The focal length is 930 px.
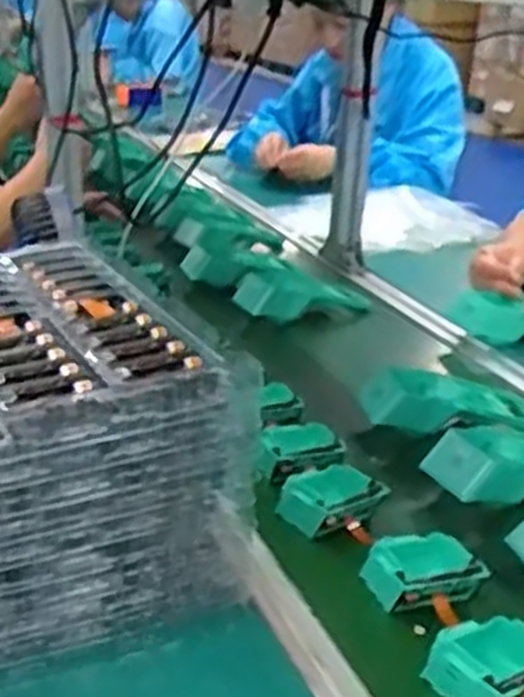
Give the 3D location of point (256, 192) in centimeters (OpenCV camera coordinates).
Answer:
(-2.1, -33.8, 218.7)

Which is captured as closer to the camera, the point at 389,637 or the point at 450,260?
the point at 389,637

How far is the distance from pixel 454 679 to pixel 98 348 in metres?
0.350

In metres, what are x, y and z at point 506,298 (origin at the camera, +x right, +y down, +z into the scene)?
(0.316, -0.058, 1.318)

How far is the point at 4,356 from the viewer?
0.687 metres

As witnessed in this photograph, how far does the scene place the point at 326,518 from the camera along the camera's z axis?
0.830 metres

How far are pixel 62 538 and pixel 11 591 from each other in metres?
0.053

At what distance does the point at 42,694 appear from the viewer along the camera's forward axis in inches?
25.22

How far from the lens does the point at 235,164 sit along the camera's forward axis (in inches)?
89.52

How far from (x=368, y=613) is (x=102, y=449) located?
28.5 cm

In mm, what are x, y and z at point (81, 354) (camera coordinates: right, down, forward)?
(-135, 4, 692)

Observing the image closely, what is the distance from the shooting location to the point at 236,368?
669mm

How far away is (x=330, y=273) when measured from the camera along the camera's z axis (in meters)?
1.650

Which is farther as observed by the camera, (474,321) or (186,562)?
(474,321)

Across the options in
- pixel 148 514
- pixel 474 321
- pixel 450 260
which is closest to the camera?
pixel 148 514

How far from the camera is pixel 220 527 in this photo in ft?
2.268

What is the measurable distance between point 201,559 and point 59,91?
838 mm

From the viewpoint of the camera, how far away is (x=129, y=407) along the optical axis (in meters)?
0.626

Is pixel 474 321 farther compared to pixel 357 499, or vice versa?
pixel 474 321

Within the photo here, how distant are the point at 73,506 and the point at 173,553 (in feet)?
0.310

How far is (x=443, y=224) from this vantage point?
184.5 cm

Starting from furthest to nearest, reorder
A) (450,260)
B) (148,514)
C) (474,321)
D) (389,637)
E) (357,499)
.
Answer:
(450,260)
(474,321)
(357,499)
(389,637)
(148,514)

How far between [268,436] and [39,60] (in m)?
0.694
